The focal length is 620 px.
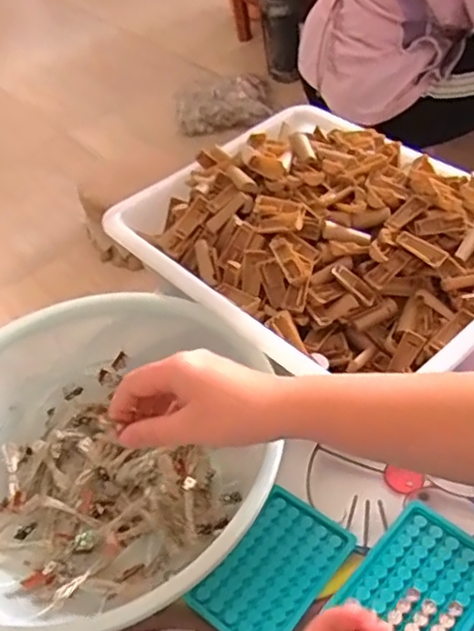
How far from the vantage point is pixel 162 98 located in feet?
7.018

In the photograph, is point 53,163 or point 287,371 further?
point 53,163

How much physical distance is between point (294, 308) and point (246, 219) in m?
0.117

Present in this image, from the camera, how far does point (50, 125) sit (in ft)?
7.091

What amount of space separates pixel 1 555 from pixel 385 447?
373 millimetres

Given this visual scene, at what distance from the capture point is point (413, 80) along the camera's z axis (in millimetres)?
1286

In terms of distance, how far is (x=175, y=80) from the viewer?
2.202 metres

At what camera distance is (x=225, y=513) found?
0.549 metres

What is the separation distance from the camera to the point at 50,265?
1.781 meters

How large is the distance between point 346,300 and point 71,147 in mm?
1712

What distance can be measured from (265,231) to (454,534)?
0.336 m

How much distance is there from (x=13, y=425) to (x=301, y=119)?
0.515m

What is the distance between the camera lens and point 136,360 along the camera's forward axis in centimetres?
66.9

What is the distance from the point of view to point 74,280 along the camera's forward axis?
1685 millimetres

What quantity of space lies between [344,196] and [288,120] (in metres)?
0.222

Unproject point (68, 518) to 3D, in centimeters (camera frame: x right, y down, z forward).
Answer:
(-15.5, 18.9, 57.9)

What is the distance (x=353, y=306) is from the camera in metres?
0.600

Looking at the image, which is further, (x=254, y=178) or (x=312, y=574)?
(x=254, y=178)

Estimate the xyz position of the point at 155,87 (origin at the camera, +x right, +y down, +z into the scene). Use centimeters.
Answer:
(-25.5, -73.6, 214.3)

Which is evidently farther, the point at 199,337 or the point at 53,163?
the point at 53,163

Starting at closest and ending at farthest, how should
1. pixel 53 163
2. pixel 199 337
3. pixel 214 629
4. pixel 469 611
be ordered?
1. pixel 469 611
2. pixel 214 629
3. pixel 199 337
4. pixel 53 163

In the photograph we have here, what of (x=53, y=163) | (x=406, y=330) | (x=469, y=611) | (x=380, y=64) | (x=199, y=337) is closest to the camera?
(x=469, y=611)

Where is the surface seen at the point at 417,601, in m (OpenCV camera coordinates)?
(0.141, 0.224, 0.455)
